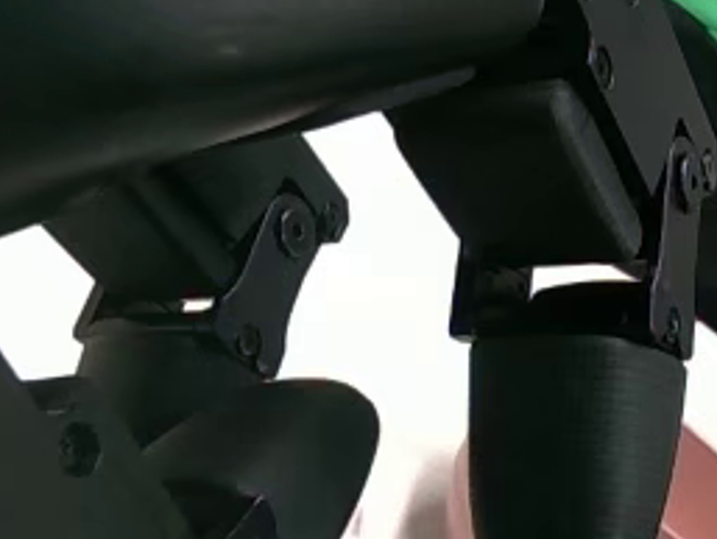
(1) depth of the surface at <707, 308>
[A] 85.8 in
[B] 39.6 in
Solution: [B] 39.6 in
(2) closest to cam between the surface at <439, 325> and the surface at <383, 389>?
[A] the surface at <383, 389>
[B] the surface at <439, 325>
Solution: [A] the surface at <383, 389>
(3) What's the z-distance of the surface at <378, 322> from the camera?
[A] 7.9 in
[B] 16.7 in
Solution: [B] 16.7 in
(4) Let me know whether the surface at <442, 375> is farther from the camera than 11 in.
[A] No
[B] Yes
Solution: [B] Yes
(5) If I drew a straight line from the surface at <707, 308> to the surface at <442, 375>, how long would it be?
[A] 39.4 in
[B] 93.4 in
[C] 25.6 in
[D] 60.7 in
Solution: [C] 25.6 in
